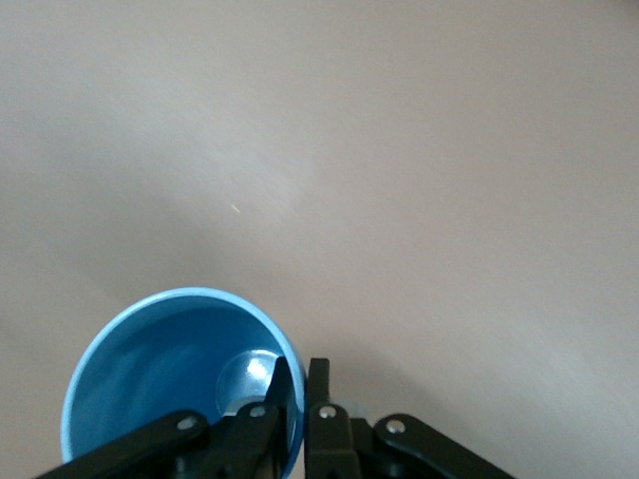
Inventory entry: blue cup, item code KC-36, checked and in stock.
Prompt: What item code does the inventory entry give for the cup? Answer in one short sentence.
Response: The item code given for the cup is KC-36.

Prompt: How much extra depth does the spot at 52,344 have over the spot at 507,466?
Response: 4.2 centimetres

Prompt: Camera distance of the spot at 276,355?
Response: 22.7 centimetres

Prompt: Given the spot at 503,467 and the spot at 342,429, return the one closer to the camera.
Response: the spot at 342,429

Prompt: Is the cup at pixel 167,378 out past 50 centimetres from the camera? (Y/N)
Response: N

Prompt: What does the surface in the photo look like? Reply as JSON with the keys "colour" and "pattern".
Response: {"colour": "greyish beige", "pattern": "plain"}

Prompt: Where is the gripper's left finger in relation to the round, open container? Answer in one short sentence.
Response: The left finger is partly inside the container, against its wall.

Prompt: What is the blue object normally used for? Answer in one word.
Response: Drinking

